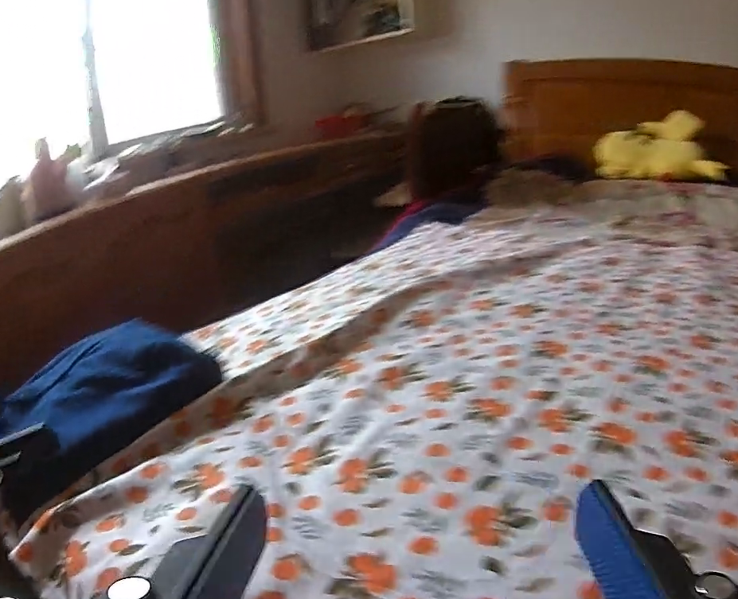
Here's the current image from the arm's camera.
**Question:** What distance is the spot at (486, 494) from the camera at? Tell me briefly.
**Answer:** Roughly 0.386 metres from the viewpoint.

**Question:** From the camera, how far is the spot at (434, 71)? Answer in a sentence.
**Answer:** I'd say 2.170 metres.

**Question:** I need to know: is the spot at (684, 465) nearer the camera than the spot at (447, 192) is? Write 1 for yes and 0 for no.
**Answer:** 1

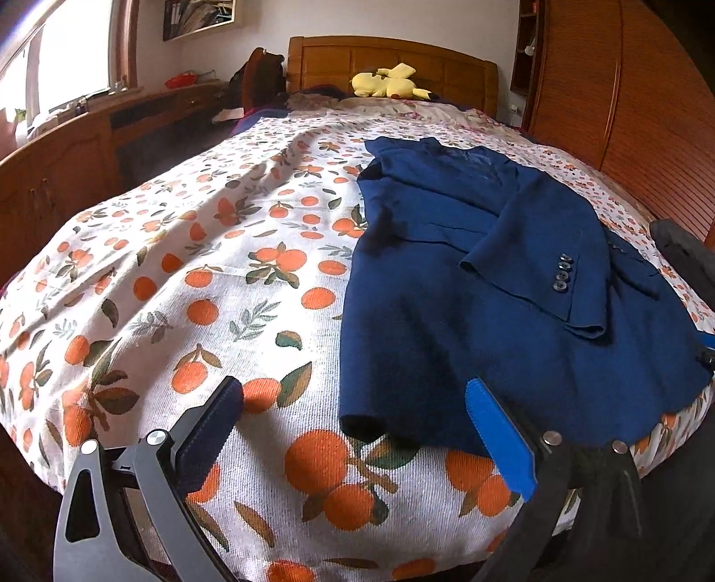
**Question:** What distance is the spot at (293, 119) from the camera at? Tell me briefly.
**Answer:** Roughly 0.938 metres from the viewpoint.

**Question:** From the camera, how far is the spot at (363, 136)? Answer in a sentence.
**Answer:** I'd say 0.637 metres.

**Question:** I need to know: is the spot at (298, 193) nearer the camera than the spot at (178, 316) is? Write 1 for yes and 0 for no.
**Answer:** 0

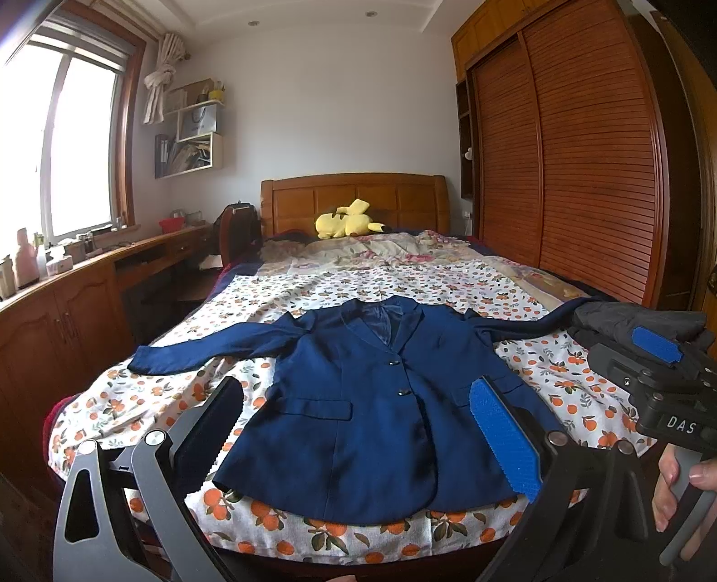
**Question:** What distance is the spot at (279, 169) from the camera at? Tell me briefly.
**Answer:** Roughly 2.058 metres from the viewpoint.

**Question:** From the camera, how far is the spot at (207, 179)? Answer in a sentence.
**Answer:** I'd say 2.006 metres.

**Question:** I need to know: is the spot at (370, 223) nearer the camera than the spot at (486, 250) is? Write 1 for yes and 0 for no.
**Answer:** 0

